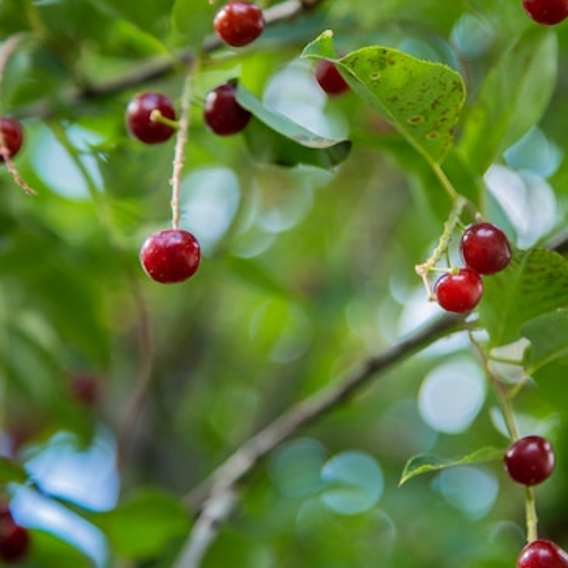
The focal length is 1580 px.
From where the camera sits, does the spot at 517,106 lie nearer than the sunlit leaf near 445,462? no
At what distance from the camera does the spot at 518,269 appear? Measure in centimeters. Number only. 24.2
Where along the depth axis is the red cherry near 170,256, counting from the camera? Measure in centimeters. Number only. 23.4
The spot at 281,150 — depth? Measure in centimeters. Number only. 25.8
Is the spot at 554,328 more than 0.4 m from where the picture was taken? no
